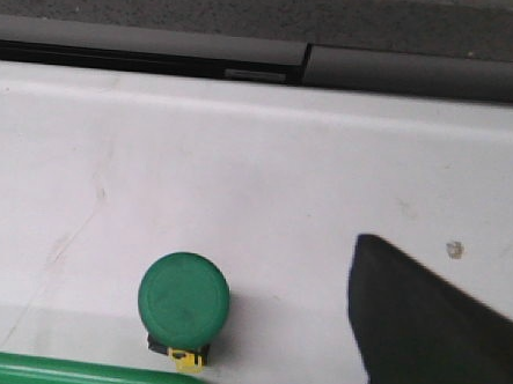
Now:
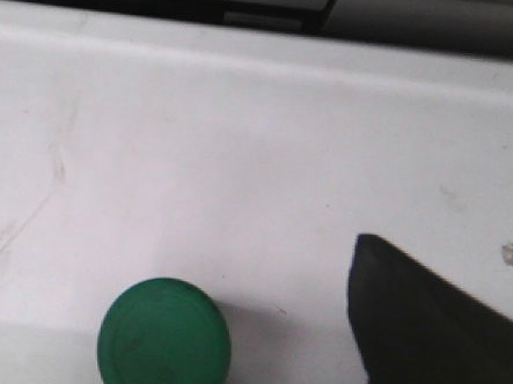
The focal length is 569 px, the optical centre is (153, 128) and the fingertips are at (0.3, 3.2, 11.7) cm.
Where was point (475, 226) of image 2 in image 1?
[425, 228]
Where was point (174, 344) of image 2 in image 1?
[191, 294]
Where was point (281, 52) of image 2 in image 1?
[270, 99]
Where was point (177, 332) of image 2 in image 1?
[192, 286]
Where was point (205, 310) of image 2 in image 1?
[212, 272]
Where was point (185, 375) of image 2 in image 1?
[199, 314]
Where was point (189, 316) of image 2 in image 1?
[200, 275]
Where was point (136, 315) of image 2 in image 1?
[163, 276]
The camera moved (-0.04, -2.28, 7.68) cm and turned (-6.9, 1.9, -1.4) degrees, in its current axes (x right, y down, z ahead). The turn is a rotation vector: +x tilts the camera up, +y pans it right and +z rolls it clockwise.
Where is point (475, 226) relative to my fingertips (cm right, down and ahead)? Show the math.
In image 1: (425, 228)
Lens distortion: small
With the camera's turn undone = (425, 228) rotated by (6.9, -1.9, 1.4) degrees = (397, 164)
Disparity in x = 397 - 475 = -78 px
Pixels from centre = 397 - 153 = 244 px
Depth = (focal length · move right - pixels from centre · move ahead) / disparity = (569 · (-0.04) - 244 · 7.68) / (-78) = (-22.76 - 1873.92) / (-78) = -1896.68 / (-78) = 24.3 cm
Right of the camera ≈ 13.6 cm
Down from the camera ≈ 4.1 cm
From the fingertips = (right, down, depth) - fingertips = (13.6, 4.1, 24.3) - (0.3, 3.2, 11.7) = (13.3, 0.9, 12.6) cm
Would closing now pinch that exact spot? no
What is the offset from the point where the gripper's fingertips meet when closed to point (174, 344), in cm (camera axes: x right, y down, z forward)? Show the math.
In image 1: (191, 294)
Lens distortion: small
With the camera's turn undone = (191, 294) rotated by (6.9, -1.9, 1.4) degrees = (168, 222)
Disparity in y = 222 - 344 = -122 px
Pixels from centre = 222 - 128 = 94 px
Depth = (focal length · move down - pixels from centre · move ahead) / disparity = (569 · (-2.28) - 94 · 7.68) / (-122) = (-1297.32 - 721.92) / (-122) = -2019.24 / (-122) = 16.6 cm
Right of the camera = (x - centre x) · depth / focal length = (174 - 153) · 16.6 / 569 = 0.6 cm
Down from the camera = (y - centre y) · depth / focal length = (344 - 128) · 16.6 / 569 = 6.3 cm
From the fingertips = (right, down, depth) - fingertips = (0.6, 6.3, 16.6) - (0.3, 3.2, 11.7) = (0.3, 3.1, 4.9) cm
Would closing now pinch that exact spot? no
